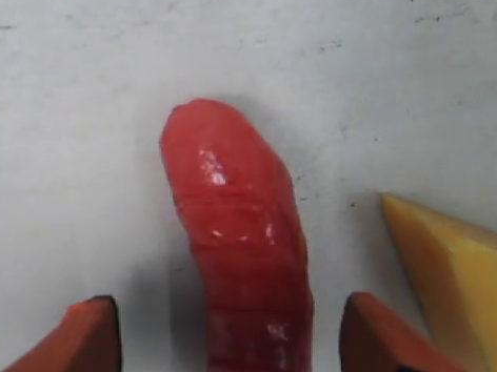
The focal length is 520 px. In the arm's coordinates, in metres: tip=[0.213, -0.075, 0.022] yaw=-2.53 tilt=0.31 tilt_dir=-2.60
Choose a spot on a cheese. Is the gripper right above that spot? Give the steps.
Cheese: pixel (491, 291)
Going straight down, the gripper lands at: (233, 334)
Offset right in the image ≈ 0.064 m
Offset up in the image ≈ 0.005 m
Image right, in the arm's axes = (cos(yaw), sin(yaw)) = (cos(-2.53), sin(-2.53)) = (-0.819, -0.574)
Image up, in the arm's axes = (-sin(yaw), cos(yaw)) = (0.574, -0.819)
Move = offset right * image right + offset up * image up = 0.064 * (-0.819, -0.574) + 0.005 * (0.574, -0.819) = (-0.050, -0.041) m
Target = tip + move = (0.213, -0.075) + (-0.050, -0.041) = (0.163, -0.116) m
Length of the move = sqrt((-0.050)^2 + (-0.041)^2) = 0.065 m
Lined up (within 0.02 m)? 0.065 >= 0.02, so no
